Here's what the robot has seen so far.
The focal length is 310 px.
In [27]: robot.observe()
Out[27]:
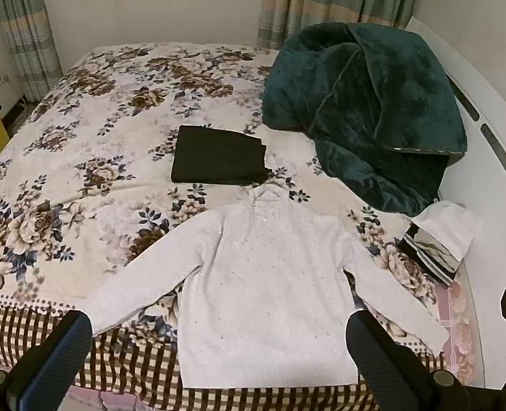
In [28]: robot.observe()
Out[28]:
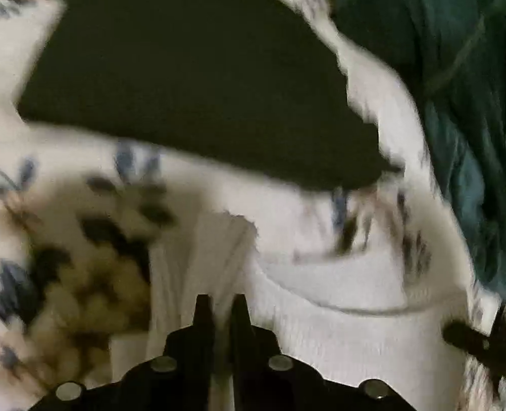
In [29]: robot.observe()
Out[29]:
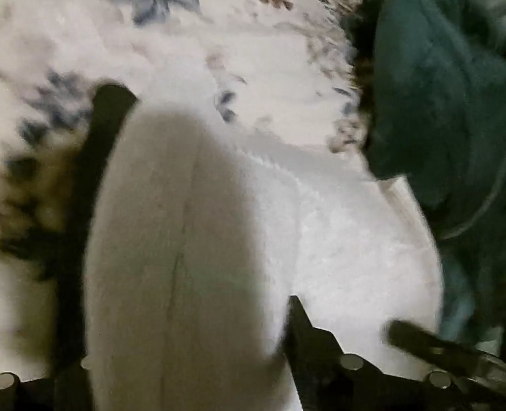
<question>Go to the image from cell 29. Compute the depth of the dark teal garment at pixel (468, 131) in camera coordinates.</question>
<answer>about 12.5 in</answer>
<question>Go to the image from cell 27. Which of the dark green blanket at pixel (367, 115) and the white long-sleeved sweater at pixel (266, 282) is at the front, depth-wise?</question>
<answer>the white long-sleeved sweater</answer>
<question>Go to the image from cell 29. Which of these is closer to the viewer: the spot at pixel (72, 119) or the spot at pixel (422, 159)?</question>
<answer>the spot at pixel (72, 119)</answer>
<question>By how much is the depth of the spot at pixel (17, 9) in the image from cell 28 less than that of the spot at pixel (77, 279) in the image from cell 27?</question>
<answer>21.2 in</answer>
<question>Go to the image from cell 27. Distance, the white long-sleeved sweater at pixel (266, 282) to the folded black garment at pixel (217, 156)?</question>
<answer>about 17.6 in</answer>
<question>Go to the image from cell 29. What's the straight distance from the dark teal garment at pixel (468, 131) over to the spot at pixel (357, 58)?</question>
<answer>about 8.1 in</answer>
